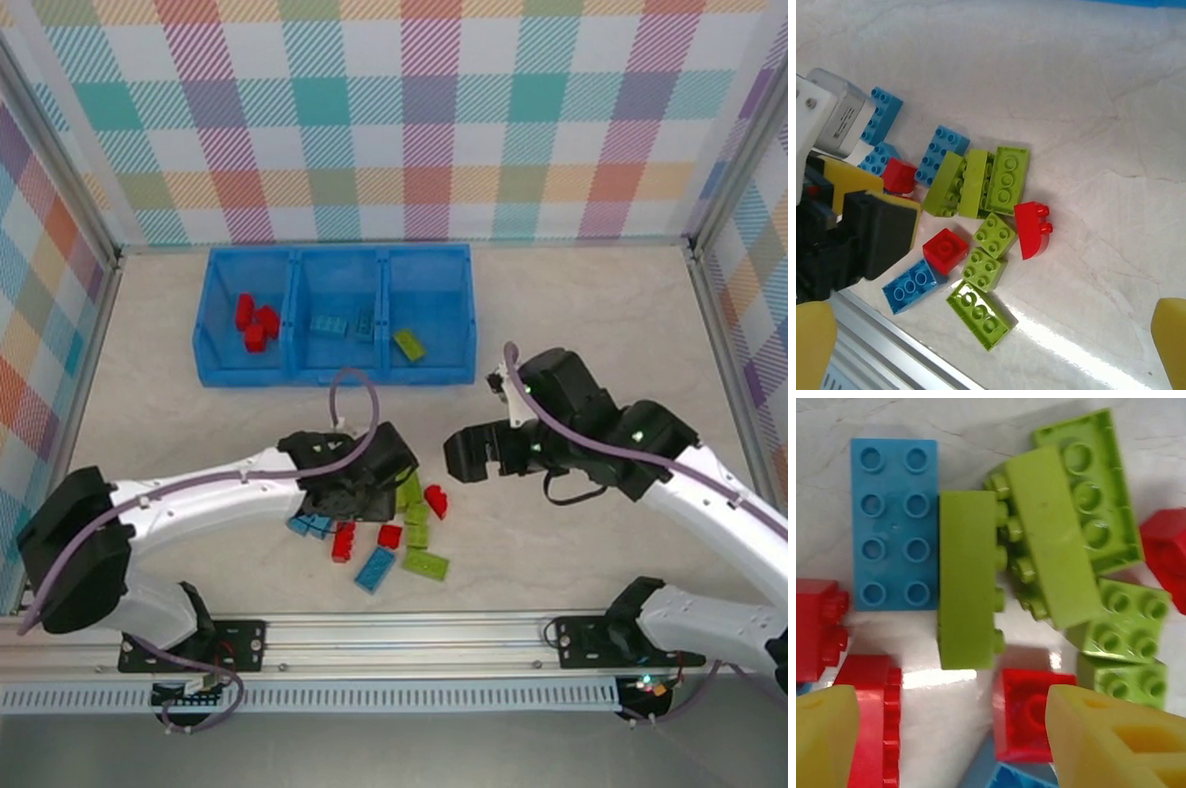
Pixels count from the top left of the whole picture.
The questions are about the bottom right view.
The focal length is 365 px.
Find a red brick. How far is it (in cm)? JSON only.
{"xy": [1028, 713], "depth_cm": 14.2}
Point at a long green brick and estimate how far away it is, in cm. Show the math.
Location: (969, 579)
Opposite edges: (969, 668), (971, 491)
Size in the image = √((971 − 969)² + (668 − 491)²) = 177 px
True size ≈ 6.3 cm
Depth = focal length × true size ÷ size in the image = 365 × 6.3 ÷ 177 = 13.0 cm
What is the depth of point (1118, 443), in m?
0.157
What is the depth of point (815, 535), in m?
0.150
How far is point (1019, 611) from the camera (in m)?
0.162
